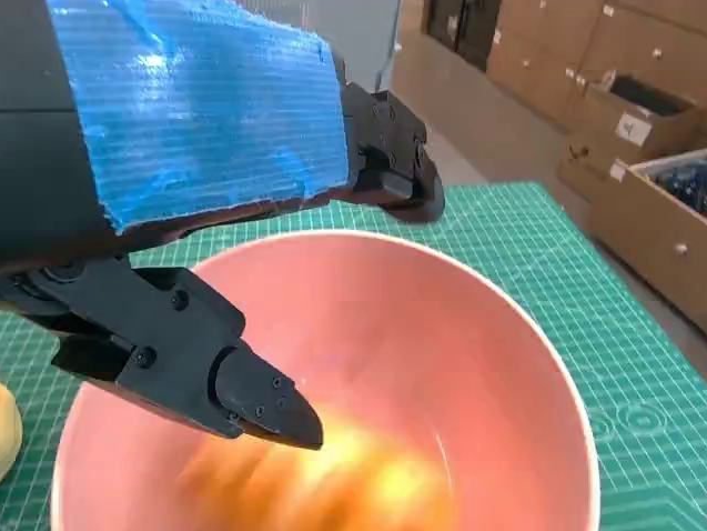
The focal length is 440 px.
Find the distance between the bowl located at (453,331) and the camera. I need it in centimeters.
23.9cm.
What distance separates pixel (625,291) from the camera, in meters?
Somewhere near 0.354m.
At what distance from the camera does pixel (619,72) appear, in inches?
Estimated at 68.0in.
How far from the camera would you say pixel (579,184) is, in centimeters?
Estimated at 178.4cm.
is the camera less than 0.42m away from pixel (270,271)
Yes.
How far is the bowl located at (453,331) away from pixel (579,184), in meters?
Somewhere around 1.814m.
